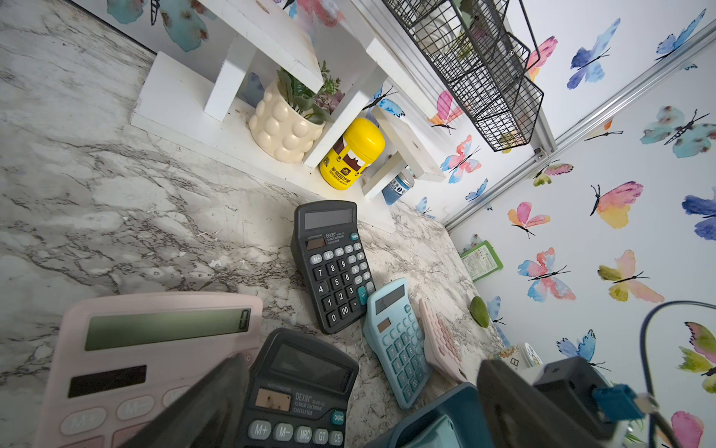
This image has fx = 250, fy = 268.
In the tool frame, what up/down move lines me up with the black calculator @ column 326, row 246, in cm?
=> down: 7.4 cm
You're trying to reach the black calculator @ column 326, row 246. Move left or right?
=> left
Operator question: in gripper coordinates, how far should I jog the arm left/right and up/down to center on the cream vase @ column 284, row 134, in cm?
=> left: 11.3 cm, then up: 3.6 cm
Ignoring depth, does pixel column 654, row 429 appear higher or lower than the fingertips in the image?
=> lower
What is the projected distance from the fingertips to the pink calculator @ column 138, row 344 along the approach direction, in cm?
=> 5.2 cm
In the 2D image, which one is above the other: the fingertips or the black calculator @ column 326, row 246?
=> the black calculator @ column 326, row 246
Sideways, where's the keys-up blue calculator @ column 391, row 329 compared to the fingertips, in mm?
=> right: 44 mm
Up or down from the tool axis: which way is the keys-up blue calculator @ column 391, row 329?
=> down
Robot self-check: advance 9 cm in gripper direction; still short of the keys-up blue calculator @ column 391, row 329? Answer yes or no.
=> yes
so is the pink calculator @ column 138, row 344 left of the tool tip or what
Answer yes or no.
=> yes
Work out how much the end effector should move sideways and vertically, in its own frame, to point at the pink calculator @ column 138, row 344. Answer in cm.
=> left: 14.6 cm, then down: 4.9 cm
